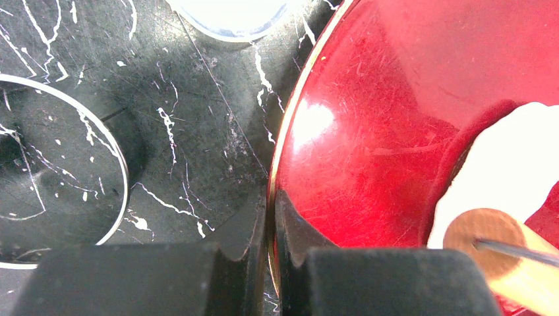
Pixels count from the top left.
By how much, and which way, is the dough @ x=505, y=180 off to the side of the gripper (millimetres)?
right by 146 millimetres
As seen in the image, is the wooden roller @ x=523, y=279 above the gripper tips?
no
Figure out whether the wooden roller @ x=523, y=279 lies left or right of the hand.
right
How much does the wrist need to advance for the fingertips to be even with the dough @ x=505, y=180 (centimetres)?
2 centimetres
